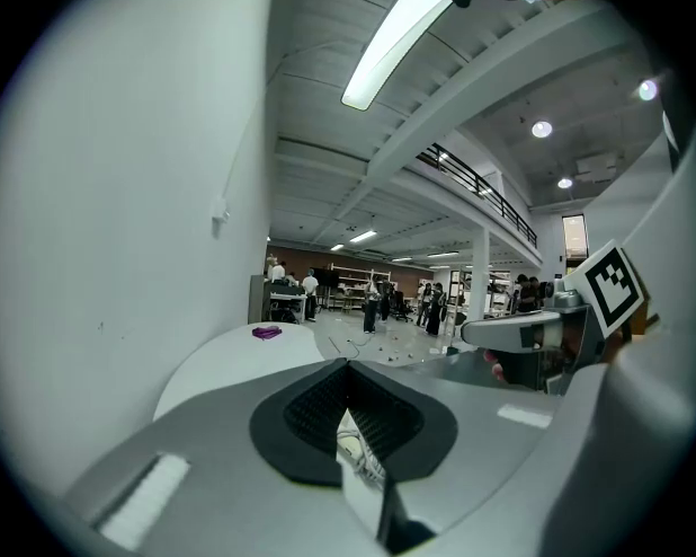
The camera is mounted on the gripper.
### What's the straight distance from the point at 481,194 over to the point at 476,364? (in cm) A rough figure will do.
My estimate is 365cm.

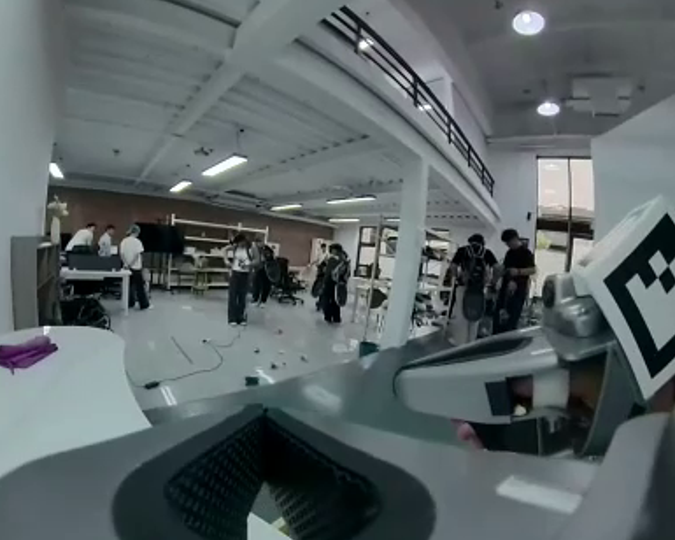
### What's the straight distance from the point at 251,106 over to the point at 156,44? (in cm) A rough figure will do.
My estimate is 124cm.

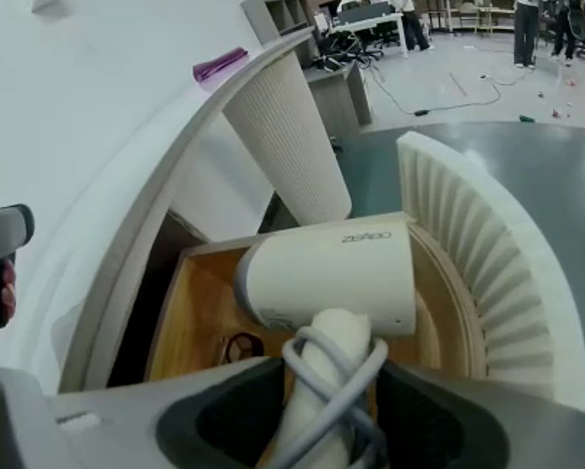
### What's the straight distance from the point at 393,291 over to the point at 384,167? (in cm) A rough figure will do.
My estimate is 121cm.

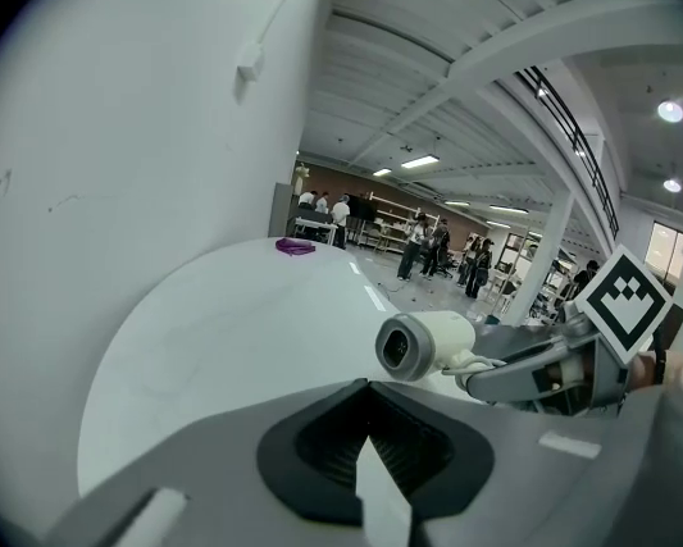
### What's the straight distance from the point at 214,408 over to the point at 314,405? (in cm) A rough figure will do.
My estimate is 18cm.

